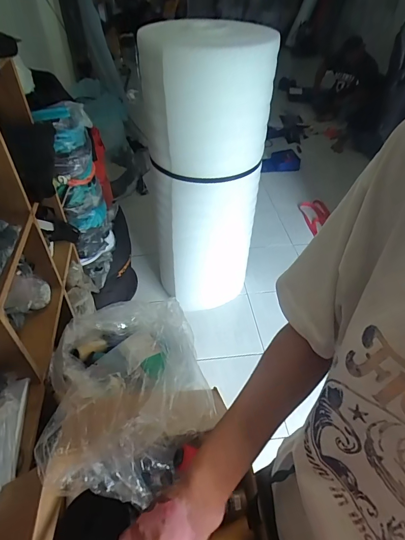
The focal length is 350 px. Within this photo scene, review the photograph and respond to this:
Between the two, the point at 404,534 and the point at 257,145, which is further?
the point at 257,145

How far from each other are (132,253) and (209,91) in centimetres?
112.8

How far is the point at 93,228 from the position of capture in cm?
146.4

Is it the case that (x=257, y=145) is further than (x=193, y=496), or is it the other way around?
(x=257, y=145)

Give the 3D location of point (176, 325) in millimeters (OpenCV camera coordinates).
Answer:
(-73, 158, 987)

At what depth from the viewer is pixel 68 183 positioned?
1.264 meters

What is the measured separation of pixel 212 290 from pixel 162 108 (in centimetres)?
90.6

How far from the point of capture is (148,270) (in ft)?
6.719

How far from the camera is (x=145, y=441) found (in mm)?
608

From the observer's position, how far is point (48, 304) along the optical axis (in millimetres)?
1063

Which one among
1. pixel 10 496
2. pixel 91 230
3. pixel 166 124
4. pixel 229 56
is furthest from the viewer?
pixel 91 230

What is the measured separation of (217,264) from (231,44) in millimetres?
934

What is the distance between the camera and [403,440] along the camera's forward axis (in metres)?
0.265

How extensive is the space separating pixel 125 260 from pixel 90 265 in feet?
1.084

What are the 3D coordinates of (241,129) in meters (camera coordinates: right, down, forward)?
(0.159, -0.567, 1.403)

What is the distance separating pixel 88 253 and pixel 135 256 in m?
0.603

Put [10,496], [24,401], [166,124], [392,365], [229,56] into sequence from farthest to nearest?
[166,124] > [229,56] > [24,401] > [10,496] > [392,365]

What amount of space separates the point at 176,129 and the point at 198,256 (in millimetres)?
571

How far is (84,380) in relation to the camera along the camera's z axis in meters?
0.668

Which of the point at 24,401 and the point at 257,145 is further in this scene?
the point at 257,145

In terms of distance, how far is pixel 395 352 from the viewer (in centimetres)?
25.4

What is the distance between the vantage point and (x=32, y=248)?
985 mm

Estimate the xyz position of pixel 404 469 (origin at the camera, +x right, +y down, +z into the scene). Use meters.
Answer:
(0.156, 0.154, 0.269)
